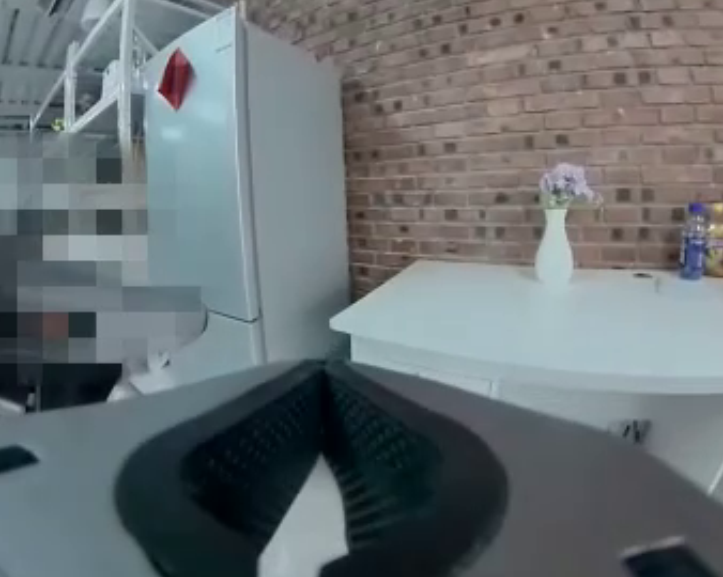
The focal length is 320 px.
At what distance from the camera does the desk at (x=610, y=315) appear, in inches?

25.1

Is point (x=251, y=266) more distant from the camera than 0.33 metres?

yes

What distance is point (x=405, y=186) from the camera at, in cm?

114.1

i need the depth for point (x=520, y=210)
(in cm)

97.9

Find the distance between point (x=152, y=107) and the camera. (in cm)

81.9

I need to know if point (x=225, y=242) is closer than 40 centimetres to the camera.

no

